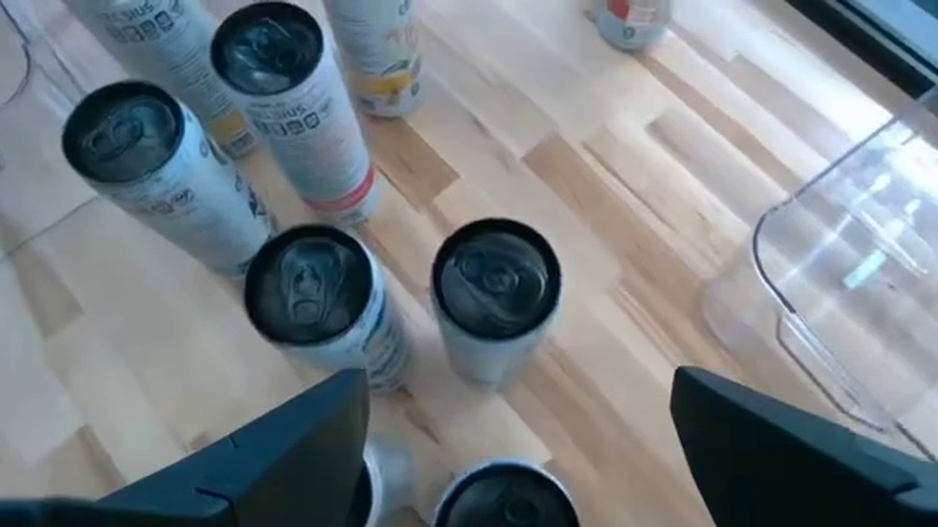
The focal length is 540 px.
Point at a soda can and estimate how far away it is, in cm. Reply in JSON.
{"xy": [142, 153], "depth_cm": 24.0}
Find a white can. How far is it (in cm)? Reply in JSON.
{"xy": [384, 66], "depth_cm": 37.2}
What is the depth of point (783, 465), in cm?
7.3
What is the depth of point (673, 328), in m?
0.37
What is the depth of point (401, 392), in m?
0.36
